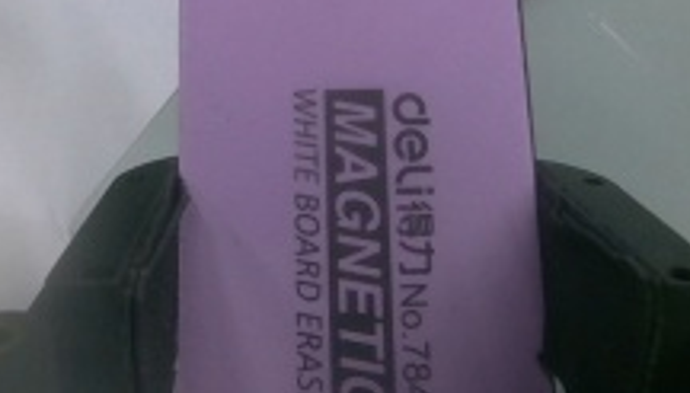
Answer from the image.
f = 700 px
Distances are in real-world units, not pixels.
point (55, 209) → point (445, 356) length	21.8 cm
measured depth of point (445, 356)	8.1 cm
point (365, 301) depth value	8.2 cm
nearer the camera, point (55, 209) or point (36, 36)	point (55, 209)
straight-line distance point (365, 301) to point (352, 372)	0.8 cm
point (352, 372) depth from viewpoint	8.1 cm
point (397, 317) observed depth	8.2 cm
